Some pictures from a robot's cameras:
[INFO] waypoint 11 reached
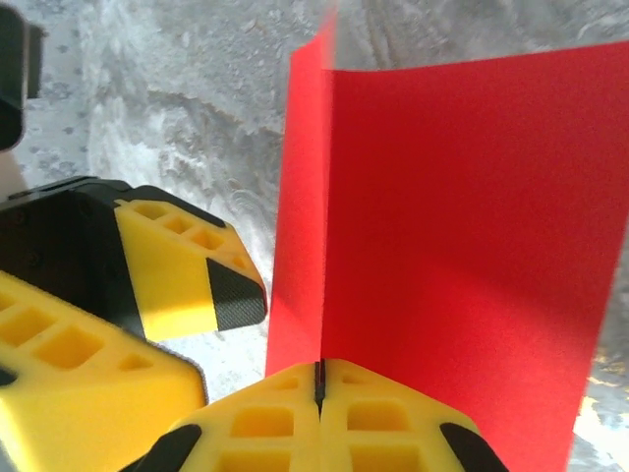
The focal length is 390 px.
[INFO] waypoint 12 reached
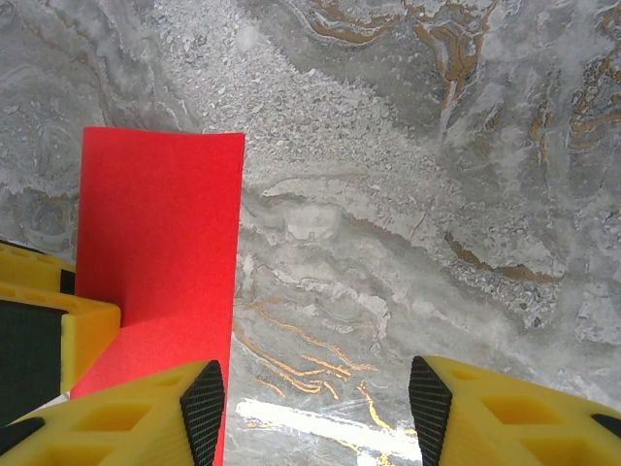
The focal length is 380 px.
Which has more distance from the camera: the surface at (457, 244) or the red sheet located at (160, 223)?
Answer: Ranking the red sheet located at (160, 223) and the surface at (457, 244) by depth, the farther comes out as the red sheet located at (160, 223).
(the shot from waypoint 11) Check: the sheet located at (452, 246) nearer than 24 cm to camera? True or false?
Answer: True.
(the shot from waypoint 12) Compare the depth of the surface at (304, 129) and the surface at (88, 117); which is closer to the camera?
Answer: Looking at the surface at (304, 129) and the surface at (88, 117), the camera sits closer to the surface at (304, 129).
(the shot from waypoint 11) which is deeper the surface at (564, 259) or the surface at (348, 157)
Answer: In terms of distance to the camera, between the surface at (564, 259) and the surface at (348, 157) the larger belongs to the surface at (348, 157).
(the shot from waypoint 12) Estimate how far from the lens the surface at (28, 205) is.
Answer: The surface at (28, 205) is at a depth of 23.9 cm.
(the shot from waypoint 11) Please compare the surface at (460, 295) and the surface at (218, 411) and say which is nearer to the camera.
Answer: Comparing the surface at (460, 295) and the surface at (218, 411), the smaller distance from the camera belongs to the surface at (218, 411).
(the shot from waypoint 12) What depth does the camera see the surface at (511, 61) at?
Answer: The camera's distance to the surface at (511, 61) comes out to 13.4 cm.
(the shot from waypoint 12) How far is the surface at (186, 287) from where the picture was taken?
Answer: The camera is separated from the surface at (186, 287) by 18.4 cm.
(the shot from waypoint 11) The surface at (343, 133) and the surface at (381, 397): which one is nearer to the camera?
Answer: Of the two, the surface at (343, 133) and the surface at (381, 397), the one nearest the camera is the surface at (381, 397).
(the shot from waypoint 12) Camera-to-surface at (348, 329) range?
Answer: Looking through the camera, the surface at (348, 329) is about 15.7 cm away.
